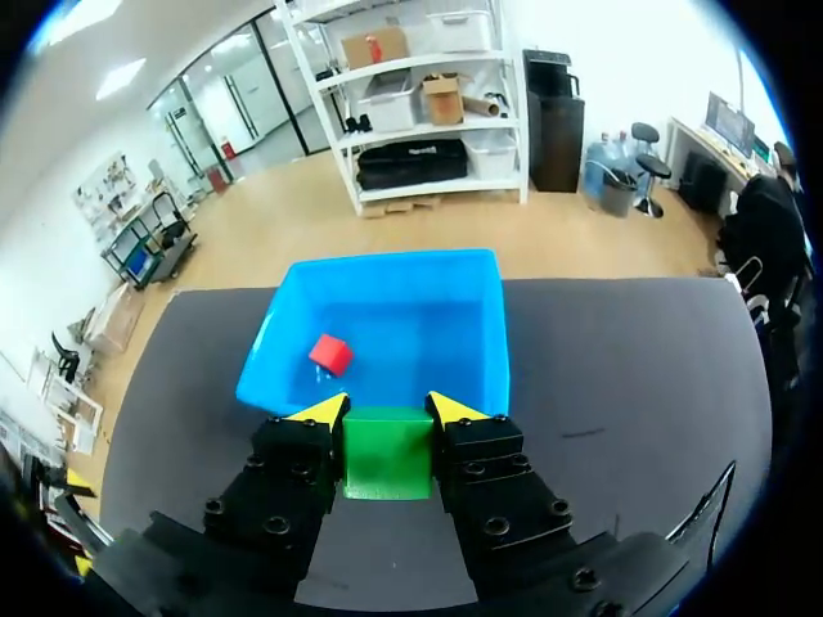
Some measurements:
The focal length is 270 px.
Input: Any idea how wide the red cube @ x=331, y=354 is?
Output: 3.9 centimeters.
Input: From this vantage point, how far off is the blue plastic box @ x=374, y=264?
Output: 27.7 centimeters.
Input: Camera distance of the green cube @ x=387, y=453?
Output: 8.7 centimeters.
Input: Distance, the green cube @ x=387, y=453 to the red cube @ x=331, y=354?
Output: 18.5 centimeters.
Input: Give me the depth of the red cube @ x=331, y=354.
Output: 26.1 centimeters.
